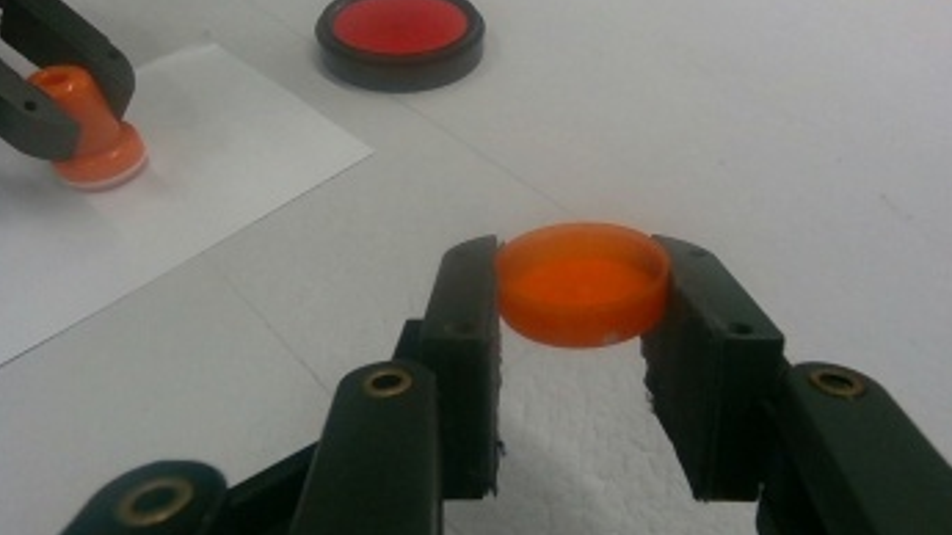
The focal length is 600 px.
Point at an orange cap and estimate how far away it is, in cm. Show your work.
Pixel: (108, 161)
Edges: (76, 68), (106, 186)
Size in pixels = √((106 − 76)² + (186 − 68)²) = 122 px
Actual size ≈ 3.6 cm
Distance from the camera = focal length × actual size / size in pixels = 600 × 3.6 / 122 = 17.7 cm
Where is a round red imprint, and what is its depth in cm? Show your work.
Pixel: (398, 26)
Edges: (335, 24), (464, 24)
Size in pixels = 464 − 335 = 129 px
Actual size ≈ 5.3 cm
Distance from the camera = focal length × actual size / size in pixels = 600 × 5.3 / 129 = 24.7 cm
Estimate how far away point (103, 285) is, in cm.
16.6
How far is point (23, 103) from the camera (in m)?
0.162
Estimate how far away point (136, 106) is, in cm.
22.1
